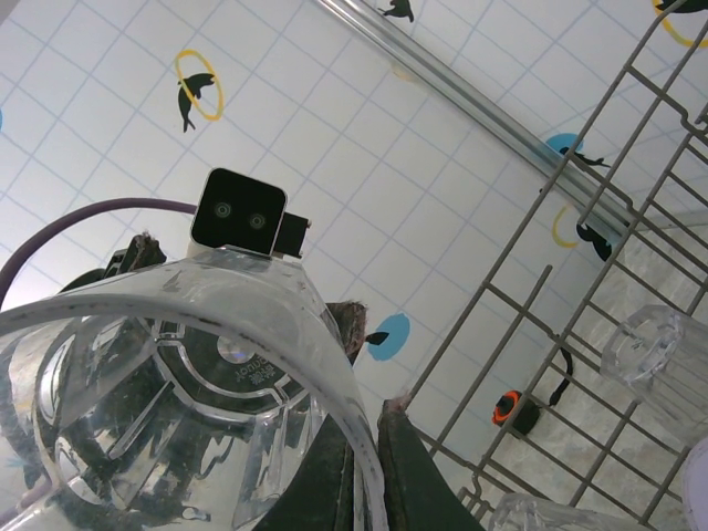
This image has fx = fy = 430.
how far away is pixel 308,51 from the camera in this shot I'd say 67.3 centimetres.
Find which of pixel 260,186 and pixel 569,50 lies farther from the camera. Pixel 569,50 is the more distant one.
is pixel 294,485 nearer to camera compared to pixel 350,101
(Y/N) Y
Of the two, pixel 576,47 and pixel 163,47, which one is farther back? I think pixel 163,47.
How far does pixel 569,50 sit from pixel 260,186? Approximately 43.6 centimetres.
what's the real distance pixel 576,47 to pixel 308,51 Around 38.9 centimetres.
